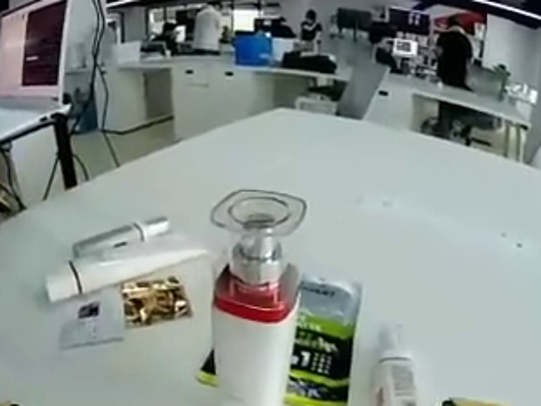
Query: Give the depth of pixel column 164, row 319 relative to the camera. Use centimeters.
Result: Approximately 31.8 cm.
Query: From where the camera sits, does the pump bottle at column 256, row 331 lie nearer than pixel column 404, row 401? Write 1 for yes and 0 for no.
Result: 1
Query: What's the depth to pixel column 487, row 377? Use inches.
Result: Approximately 10.3 in.
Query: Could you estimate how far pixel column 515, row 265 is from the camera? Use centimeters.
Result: Approximately 42.5 cm.
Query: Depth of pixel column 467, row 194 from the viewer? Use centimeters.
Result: Approximately 64.4 cm.
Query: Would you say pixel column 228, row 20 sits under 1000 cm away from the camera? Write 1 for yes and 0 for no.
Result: 1
